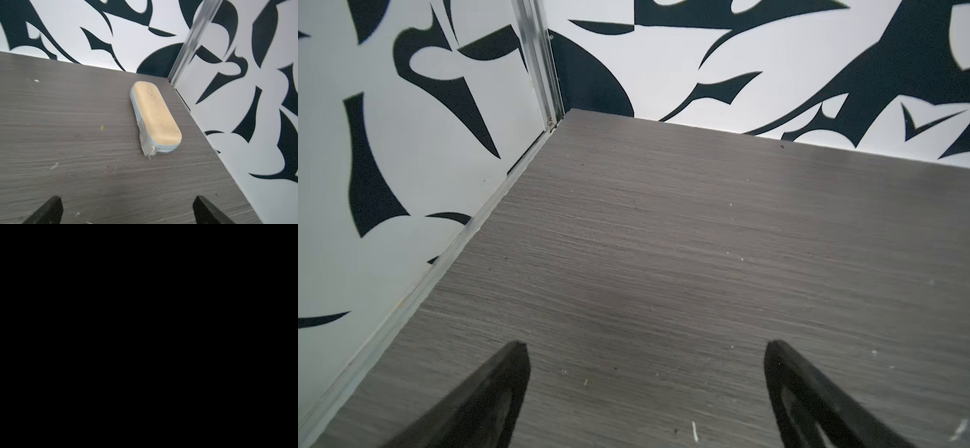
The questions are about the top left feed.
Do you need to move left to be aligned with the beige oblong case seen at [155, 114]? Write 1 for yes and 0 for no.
0
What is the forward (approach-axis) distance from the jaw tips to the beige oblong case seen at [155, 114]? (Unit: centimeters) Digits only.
19.1
